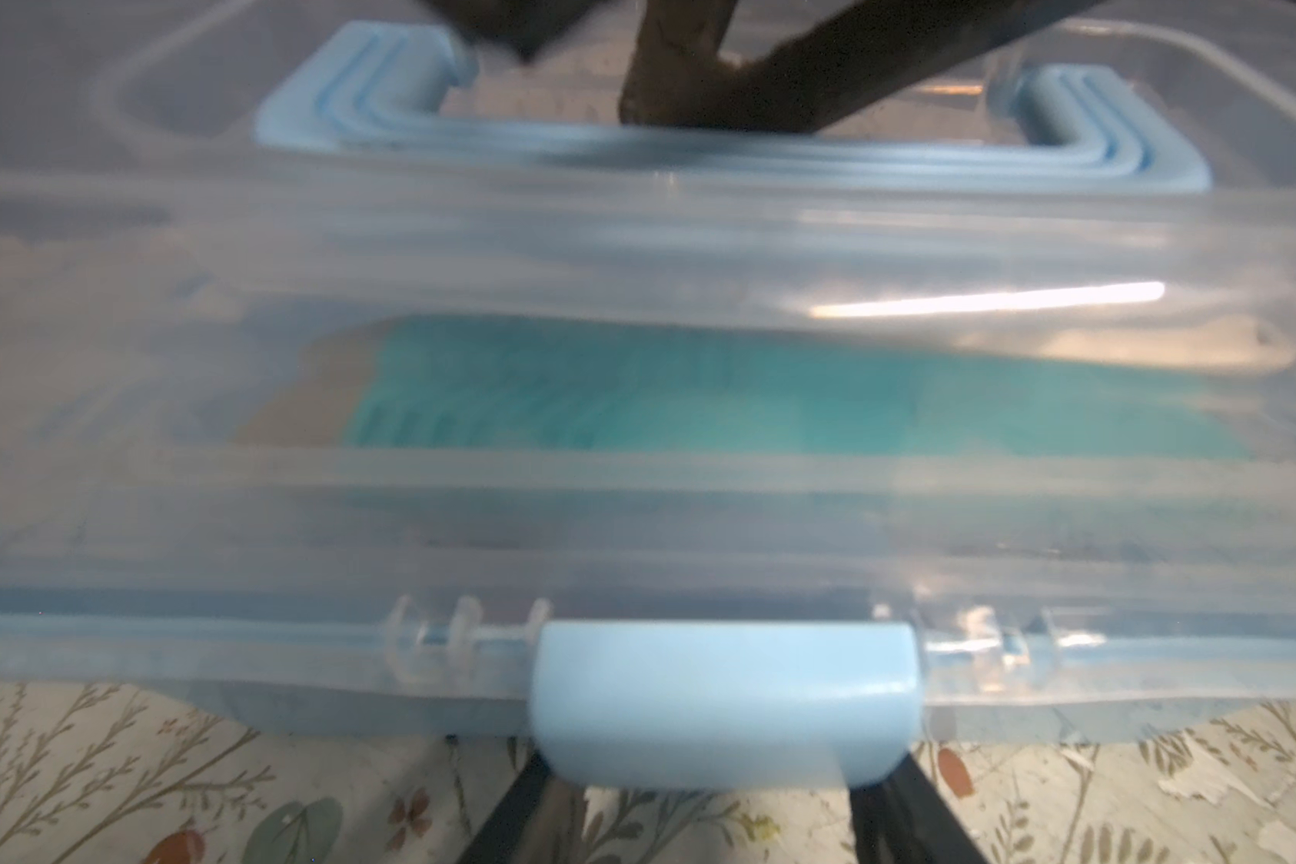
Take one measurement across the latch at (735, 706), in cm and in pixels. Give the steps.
True size ≈ 4.8 cm
Edge pixels: (528, 706), (923, 706)
Size in the image = 923 - 528 = 395 px
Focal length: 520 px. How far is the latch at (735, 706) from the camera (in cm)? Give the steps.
Distance from the camera = focal length × true size / size in the image = 520 × 4.8 / 395 = 6.3 cm
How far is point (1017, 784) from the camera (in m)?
0.133
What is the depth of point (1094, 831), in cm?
12.8
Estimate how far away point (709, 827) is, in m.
0.123
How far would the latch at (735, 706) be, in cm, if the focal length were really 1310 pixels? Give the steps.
Distance from the camera = focal length × true size / size in the image = 1310 × 4.8 / 395 = 15.9 cm
